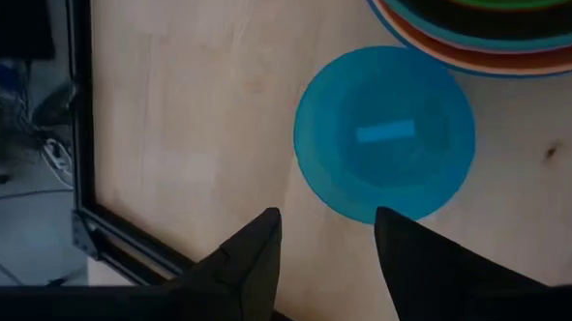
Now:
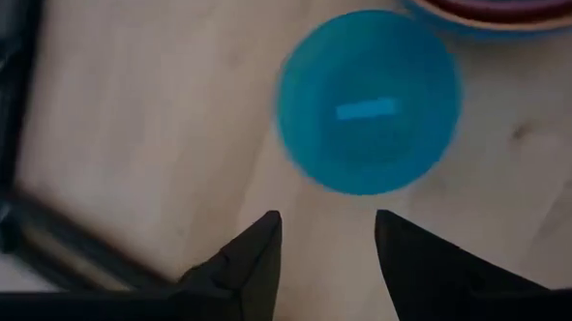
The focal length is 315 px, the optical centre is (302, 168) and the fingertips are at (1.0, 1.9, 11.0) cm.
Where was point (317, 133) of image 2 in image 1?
[340, 156]
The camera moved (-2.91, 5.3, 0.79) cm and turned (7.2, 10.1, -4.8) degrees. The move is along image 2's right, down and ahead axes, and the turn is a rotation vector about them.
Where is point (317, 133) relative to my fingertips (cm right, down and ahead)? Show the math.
Match in image 1: (340, 156)
Lens distortion: small
With the camera's turn undone = (340, 156) rotated by (-7.2, -10.1, 4.8) degrees = (284, 197)
Shift in y = 197 - 133 = 64 px
Pixels from centre = 197 - 168 = 29 px
Depth = (focal length * move down - pixels from centre * move ahead) / shift = (315 * 5.3 - 29 * 0.79) / 64 = (1669.5 - 22.91) / 64 = 1646.59 / 64 = 25.7 cm
Right of the camera = (x - centre x) * depth / focal length = (317 - 302) * 25.7 / 315 = 1.2 cm
Down from the camera = (y - centre y) * depth / focal length = (133 - 168) * 25.7 / 315 = -2.9 cm
Offset = (right, down, depth) - fingertips = (1.2, -2.9, 25.7) - (1.0, 1.9, 11.0) = (0.2, -4.8, 14.7) cm
Between the fingers? no
